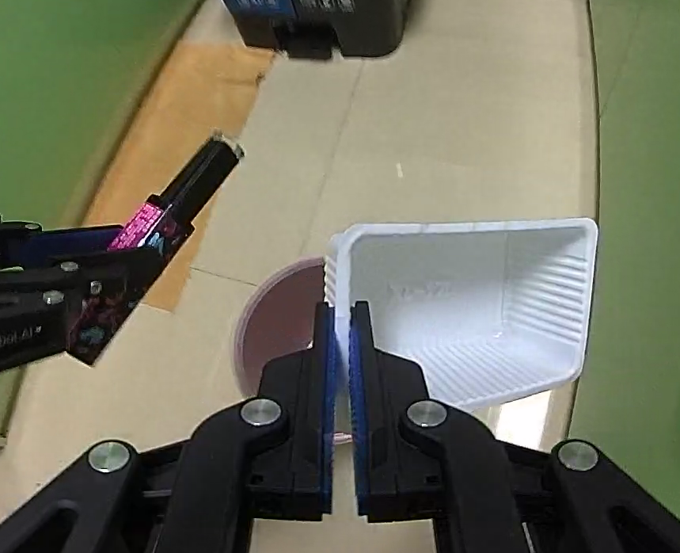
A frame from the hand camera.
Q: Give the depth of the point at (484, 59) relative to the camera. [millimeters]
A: About 861 mm.
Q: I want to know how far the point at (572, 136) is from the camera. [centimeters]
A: About 77.3 cm.
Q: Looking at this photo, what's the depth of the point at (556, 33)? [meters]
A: About 0.852 m.
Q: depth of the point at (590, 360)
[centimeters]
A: About 60.1 cm.
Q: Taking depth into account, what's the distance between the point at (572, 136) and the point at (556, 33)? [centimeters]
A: About 26.9 cm.
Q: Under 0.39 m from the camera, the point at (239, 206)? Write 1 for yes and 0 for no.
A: 0
